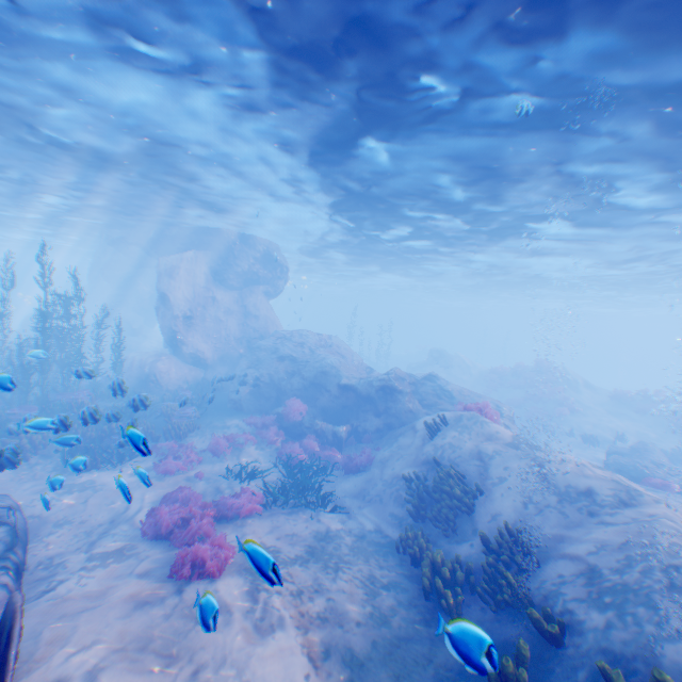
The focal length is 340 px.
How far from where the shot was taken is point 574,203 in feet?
50.5

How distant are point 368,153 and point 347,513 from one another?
1286 centimetres

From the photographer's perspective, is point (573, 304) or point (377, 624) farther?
point (573, 304)

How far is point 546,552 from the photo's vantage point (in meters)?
7.34

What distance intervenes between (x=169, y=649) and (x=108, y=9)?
39.9ft

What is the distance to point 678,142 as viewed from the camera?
10.3m

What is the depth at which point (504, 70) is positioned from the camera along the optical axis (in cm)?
813

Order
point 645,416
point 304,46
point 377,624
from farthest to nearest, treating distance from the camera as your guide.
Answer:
point 645,416, point 304,46, point 377,624

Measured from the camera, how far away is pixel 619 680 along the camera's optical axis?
4309 mm

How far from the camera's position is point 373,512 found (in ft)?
38.2

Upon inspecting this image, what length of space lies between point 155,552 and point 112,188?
759 inches

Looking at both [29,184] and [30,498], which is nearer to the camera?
[30,498]

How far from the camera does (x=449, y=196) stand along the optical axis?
1597 centimetres

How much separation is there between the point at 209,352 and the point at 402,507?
1721 cm

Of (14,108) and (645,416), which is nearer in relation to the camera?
(14,108)

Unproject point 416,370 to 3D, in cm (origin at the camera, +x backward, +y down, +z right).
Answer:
(-3672, 316, 809)

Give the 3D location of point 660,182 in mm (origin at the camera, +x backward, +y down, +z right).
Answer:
(-12852, -5964, 12028)

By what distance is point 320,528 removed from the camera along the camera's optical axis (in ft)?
34.0

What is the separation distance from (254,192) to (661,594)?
19429mm

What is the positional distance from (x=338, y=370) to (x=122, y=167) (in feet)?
47.6

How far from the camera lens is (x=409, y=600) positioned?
7.13 metres

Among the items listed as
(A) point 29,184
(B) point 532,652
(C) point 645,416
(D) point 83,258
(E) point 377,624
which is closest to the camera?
(B) point 532,652

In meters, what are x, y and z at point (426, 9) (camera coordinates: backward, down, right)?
(-6.75, -6.57, 1.70)
